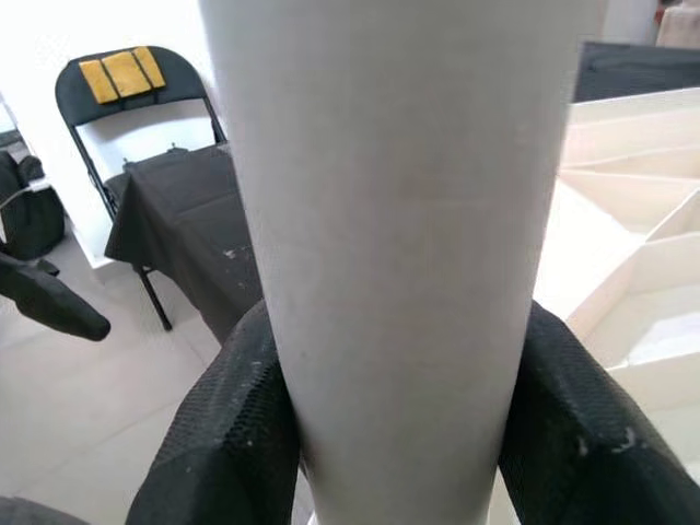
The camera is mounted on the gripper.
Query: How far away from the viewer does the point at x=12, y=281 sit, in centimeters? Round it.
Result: 24
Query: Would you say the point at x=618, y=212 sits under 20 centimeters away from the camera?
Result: nope
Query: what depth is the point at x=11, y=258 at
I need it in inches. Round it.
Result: 10
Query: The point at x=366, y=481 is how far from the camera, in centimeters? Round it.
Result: 7
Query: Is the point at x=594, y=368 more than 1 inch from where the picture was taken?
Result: yep
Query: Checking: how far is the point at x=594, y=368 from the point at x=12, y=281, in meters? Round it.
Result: 0.29
